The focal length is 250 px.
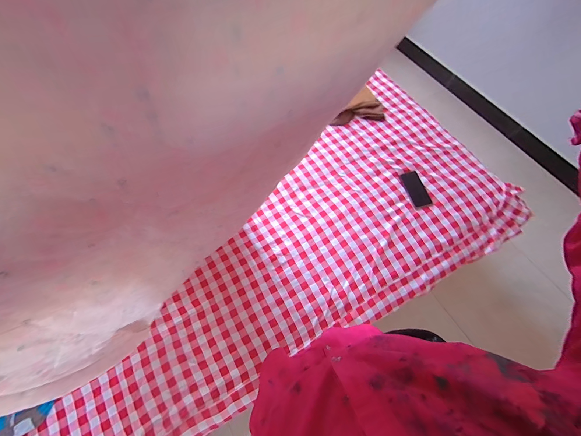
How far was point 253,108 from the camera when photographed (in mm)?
220

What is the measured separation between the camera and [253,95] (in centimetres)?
20.7

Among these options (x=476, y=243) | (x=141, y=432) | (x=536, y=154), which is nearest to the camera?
(x=141, y=432)

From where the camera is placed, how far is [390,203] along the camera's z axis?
0.99m

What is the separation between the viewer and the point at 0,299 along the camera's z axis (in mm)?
256

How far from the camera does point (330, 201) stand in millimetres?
1012

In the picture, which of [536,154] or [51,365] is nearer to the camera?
[51,365]

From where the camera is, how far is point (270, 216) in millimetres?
1000

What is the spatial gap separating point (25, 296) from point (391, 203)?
39.64 inches

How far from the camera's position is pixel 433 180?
1019mm

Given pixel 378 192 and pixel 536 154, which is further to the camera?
pixel 536 154

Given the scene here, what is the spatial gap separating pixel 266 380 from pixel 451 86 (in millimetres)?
2331

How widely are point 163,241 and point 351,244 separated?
2.262 feet

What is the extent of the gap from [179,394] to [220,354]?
0.525 ft

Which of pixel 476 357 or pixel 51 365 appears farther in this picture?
pixel 51 365

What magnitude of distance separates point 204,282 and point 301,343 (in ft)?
1.30

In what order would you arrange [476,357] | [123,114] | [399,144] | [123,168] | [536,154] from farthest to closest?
[536,154]
[399,144]
[476,357]
[123,168]
[123,114]

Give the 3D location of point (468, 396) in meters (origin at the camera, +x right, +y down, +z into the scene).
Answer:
(0.150, 0.150, 0.211)

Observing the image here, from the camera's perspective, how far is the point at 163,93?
0.17 m

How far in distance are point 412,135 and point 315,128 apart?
0.98 meters

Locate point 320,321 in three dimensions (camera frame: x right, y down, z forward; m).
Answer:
(0.101, 0.352, 0.848)

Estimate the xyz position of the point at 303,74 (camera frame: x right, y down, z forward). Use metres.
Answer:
(0.012, -0.124, 0.215)

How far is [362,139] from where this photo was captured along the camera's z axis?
44.55 inches
